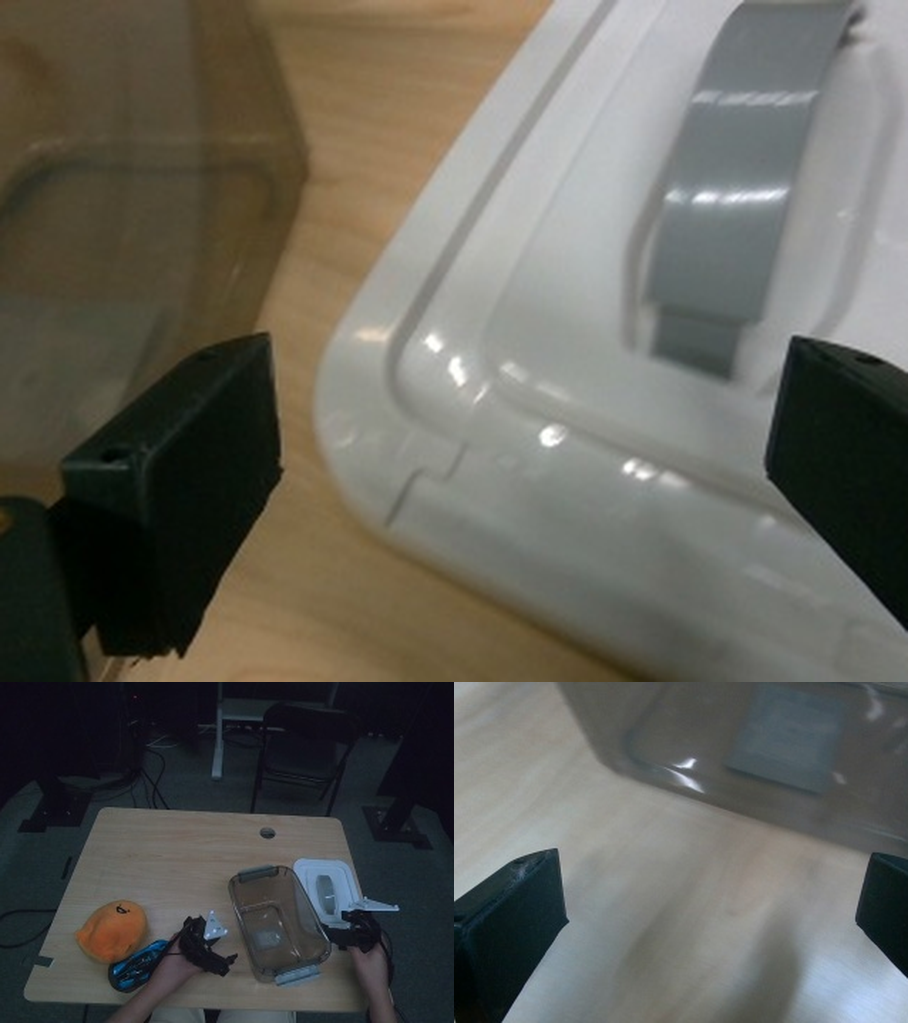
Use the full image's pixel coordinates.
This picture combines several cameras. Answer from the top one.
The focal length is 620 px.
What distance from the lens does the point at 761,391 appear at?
0.464 ft

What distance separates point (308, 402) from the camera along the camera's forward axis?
0.527 ft

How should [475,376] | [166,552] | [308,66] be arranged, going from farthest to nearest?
[308,66] → [475,376] → [166,552]

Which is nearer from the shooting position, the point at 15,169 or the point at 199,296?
the point at 199,296

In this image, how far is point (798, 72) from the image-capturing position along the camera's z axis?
130mm

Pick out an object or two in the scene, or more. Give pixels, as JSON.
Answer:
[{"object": "grey handle", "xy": [744, 157]}]

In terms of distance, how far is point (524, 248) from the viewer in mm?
165

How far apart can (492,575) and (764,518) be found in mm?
59

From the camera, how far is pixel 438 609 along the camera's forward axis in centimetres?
13.0

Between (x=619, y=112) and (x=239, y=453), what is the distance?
0.162 m

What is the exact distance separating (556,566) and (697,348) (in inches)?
2.45

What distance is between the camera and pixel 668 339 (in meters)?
0.152

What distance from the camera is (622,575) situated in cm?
12.7

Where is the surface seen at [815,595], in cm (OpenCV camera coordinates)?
(7.1, 5.0, 12.0)

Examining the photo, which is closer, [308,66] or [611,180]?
[611,180]

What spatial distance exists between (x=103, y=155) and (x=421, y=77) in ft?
0.398

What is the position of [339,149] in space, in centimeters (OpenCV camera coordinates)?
(-3.9, -6.4, 20.7)

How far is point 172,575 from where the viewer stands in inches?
2.48
